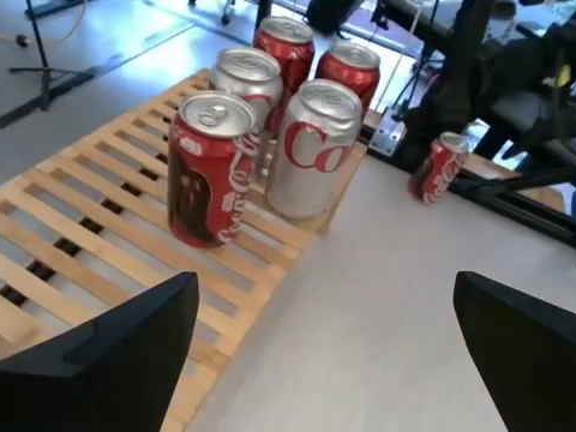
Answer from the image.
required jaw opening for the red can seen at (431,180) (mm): 56
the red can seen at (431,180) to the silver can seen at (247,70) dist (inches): 18.1
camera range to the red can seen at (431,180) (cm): 67.3
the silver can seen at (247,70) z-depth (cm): 31.7
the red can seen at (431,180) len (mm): 126
